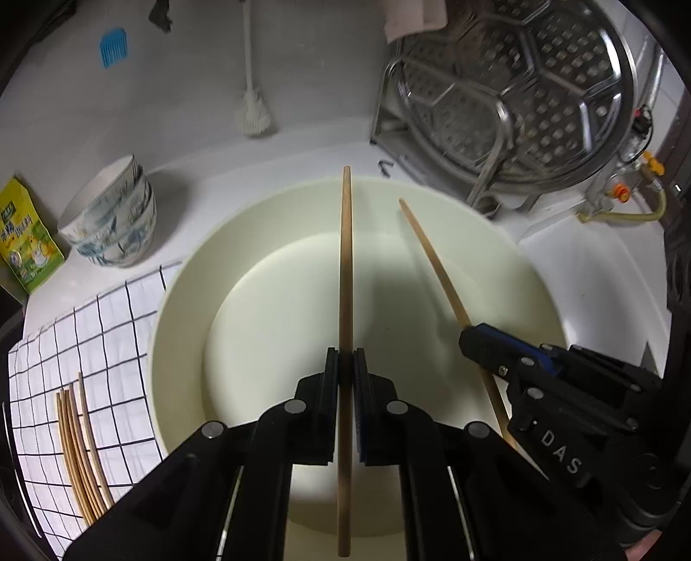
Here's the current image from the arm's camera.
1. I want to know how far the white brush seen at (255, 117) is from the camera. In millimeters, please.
around 275 mm
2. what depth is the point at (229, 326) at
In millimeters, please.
around 195 mm
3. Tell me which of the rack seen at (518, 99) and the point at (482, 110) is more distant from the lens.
the point at (482, 110)
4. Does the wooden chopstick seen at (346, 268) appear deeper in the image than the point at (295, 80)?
no
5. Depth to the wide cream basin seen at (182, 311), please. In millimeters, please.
around 155 mm
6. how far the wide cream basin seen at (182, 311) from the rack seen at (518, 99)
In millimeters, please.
around 349 mm
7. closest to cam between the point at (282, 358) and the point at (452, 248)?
the point at (282, 358)
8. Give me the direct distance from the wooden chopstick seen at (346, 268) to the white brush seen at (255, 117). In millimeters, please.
around 270 mm
